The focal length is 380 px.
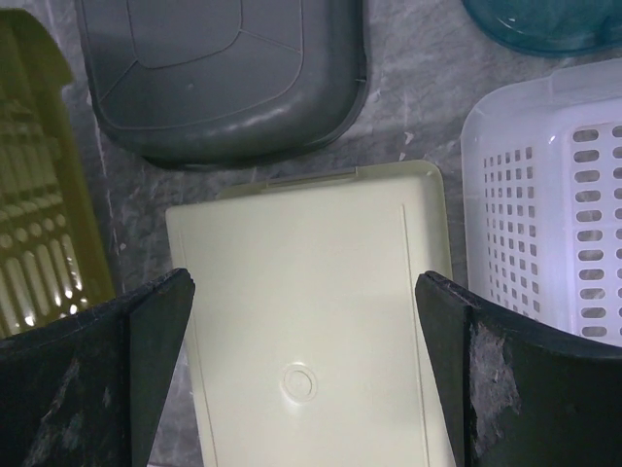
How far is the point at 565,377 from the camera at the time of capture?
64 millimetres

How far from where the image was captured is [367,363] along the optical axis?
0.248 meters

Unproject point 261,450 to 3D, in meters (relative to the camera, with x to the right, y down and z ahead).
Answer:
(-0.042, 0.164, 0.283)

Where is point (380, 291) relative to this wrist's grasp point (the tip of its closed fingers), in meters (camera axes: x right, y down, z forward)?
(0.042, 0.021, 0.090)

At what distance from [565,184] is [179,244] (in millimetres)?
249

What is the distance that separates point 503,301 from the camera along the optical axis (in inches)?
9.98

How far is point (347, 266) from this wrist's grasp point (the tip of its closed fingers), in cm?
9.8

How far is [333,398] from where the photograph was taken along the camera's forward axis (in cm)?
25.9

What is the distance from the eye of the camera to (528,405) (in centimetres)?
7.5

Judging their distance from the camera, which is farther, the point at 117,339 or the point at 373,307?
the point at 373,307

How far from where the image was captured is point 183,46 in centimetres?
29.1

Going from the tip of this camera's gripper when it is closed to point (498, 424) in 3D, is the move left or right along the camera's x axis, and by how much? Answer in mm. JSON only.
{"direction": "right", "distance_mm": 44}

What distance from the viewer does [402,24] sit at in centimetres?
29.3

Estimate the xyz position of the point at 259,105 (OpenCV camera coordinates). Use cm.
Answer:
(-4.2, -9.1, 27.7)

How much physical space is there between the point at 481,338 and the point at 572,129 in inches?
5.34

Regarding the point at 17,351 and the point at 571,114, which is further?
the point at 571,114

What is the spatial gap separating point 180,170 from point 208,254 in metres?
0.138

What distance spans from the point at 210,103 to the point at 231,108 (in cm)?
1.9

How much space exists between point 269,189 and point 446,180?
14.0 centimetres

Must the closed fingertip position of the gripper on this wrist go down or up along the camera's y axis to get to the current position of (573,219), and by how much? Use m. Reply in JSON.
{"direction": "up", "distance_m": 0.022}

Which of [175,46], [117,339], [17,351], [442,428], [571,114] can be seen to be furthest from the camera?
[175,46]

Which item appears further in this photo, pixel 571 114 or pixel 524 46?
pixel 524 46

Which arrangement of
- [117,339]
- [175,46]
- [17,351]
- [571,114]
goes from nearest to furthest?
[17,351], [117,339], [571,114], [175,46]

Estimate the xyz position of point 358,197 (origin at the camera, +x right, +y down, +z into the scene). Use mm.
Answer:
(25, -20, 237)

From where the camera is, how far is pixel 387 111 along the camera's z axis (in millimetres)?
305

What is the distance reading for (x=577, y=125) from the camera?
17.7 cm

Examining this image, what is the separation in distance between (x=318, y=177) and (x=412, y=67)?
0.113 metres
